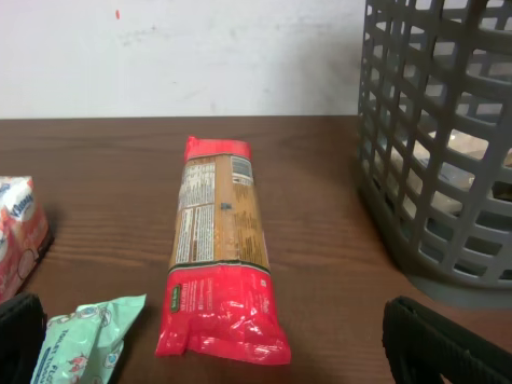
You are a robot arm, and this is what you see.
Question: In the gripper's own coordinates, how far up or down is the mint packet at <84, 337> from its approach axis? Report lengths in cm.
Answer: You'd move 10.5 cm down.

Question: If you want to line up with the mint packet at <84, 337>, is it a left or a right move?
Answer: Left, that's it.

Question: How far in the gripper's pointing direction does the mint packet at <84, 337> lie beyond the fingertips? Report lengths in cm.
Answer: About 8.3 cm, forward only.

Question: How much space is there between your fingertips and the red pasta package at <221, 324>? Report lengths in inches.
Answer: Distance is 6.3 in.

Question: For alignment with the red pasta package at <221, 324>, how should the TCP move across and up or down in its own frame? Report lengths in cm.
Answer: Shift 0.7 cm right and 11.9 cm down.

